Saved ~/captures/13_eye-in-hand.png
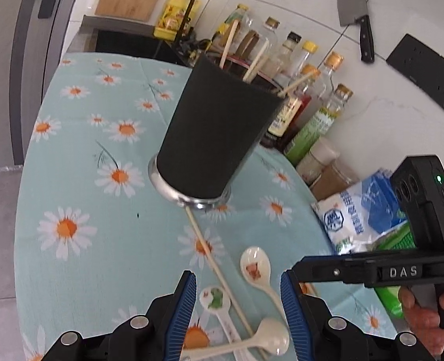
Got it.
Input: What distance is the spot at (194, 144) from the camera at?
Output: Its depth is about 10.1 inches.
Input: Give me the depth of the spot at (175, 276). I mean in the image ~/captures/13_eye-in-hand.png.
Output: Roughly 8.7 inches.
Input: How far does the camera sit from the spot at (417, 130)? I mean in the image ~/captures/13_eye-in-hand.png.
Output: Somewhere near 13.2 inches.
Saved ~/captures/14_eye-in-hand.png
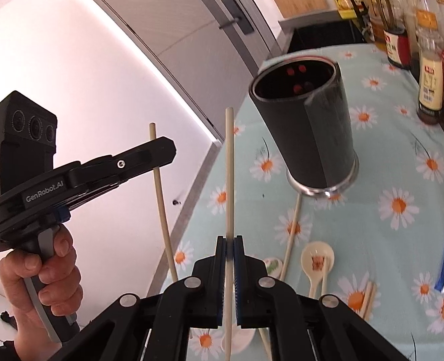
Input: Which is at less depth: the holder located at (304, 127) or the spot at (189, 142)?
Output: The nearer one is the holder located at (304, 127).
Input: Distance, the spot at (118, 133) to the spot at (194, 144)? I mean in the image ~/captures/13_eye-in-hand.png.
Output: Close to 6.2 inches.
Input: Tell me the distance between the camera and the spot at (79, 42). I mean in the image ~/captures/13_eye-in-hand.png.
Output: 23.6 inches, roughly.
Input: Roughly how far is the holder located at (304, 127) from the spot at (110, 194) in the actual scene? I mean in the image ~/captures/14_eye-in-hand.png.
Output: Approximately 54.1 inches.
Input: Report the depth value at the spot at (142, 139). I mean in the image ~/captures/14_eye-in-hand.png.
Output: The camera is 57.4 inches from the spot at (142, 139).
